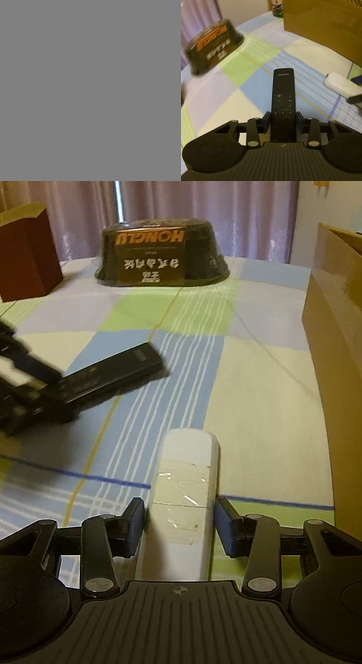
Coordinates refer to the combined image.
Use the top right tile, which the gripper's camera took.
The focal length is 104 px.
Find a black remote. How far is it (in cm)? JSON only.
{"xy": [283, 89], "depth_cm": 17.5}
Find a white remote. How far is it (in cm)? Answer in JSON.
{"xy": [339, 83], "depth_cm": 17.7}
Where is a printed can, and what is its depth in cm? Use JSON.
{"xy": [276, 7], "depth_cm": 33.1}
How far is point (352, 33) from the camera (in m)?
0.173
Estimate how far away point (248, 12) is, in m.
0.571
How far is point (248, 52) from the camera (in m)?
0.257
